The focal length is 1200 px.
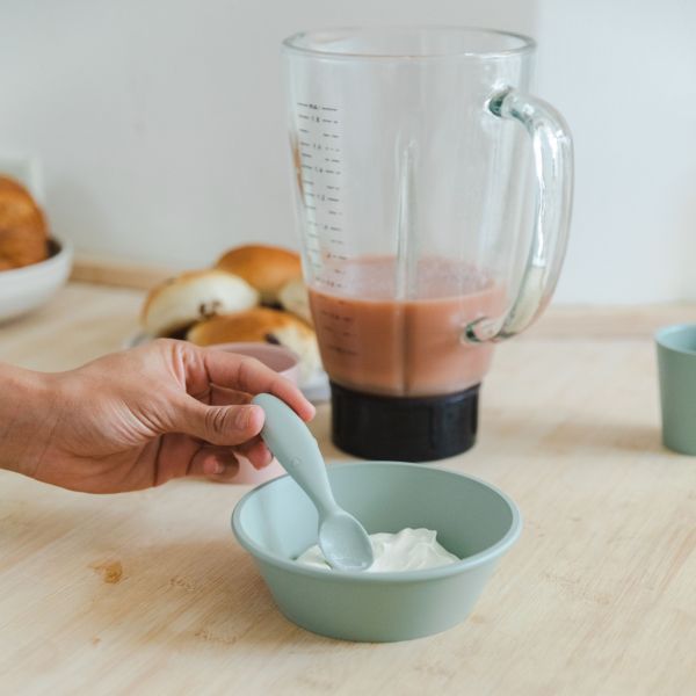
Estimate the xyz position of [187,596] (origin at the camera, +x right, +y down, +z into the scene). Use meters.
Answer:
(-0.10, 0.15, 0.74)

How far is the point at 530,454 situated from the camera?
37.4 inches

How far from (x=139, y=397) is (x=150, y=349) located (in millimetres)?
54

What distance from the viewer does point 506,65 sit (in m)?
0.86

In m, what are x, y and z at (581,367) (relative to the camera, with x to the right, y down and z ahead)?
(0.22, 0.02, 1.14)

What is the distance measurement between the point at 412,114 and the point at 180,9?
1.79 ft

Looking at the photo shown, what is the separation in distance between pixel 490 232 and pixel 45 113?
29.6 inches

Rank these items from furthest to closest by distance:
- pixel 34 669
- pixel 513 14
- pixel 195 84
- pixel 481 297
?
pixel 195 84 → pixel 513 14 → pixel 481 297 → pixel 34 669

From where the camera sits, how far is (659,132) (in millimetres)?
1148

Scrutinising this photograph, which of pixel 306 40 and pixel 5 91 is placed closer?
pixel 306 40

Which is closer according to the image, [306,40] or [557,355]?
[306,40]

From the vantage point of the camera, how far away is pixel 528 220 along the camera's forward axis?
1.13m

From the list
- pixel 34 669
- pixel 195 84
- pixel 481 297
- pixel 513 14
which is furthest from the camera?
pixel 195 84

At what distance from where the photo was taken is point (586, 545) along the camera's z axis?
798 millimetres

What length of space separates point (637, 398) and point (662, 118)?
279 millimetres

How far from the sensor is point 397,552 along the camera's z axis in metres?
0.73

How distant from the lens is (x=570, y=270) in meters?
1.22

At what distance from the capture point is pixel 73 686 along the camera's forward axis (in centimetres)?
64

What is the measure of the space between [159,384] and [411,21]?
1.88ft

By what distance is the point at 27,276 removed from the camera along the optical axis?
1.24m

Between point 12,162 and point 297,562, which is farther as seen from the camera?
point 12,162

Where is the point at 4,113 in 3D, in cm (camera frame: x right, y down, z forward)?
(-43, -29, 149)

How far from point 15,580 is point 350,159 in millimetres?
380
